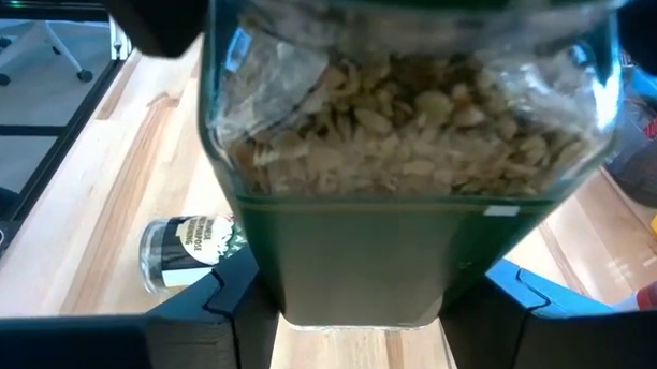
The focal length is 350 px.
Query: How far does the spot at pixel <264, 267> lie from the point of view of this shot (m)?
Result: 0.072
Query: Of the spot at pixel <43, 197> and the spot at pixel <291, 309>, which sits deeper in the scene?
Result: spot at pixel <43, 197>
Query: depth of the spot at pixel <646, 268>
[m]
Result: 0.309
